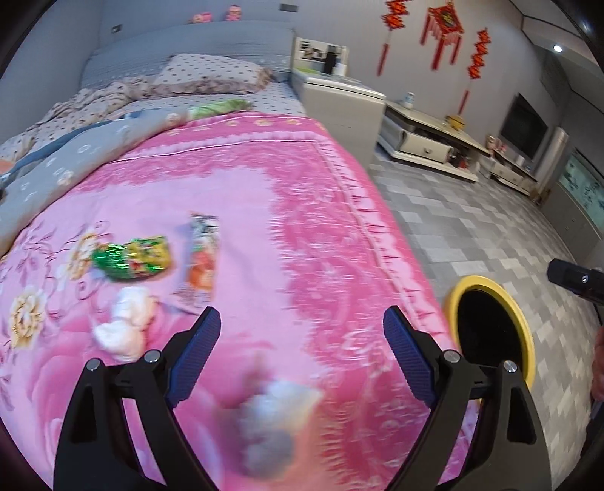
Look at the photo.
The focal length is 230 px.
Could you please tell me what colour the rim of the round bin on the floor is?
Yellow.
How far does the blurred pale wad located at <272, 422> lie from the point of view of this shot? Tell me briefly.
The camera sees the blurred pale wad located at <272, 422> at a depth of 4.7 inches.
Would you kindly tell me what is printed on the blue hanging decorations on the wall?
The hanging decorations are red, not blue.
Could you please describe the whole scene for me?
A gripper is held over a bed with a pink patterned cover, on which lie some crumpled white wads and a couple of colourful wrappers. Pillows and a padded headboard are at the far end of the bed, with a white cabinet beside it. To the right are a grey patterned floor, a bin, low furniture with a dark screen, and festive decorations hanging on the wall.
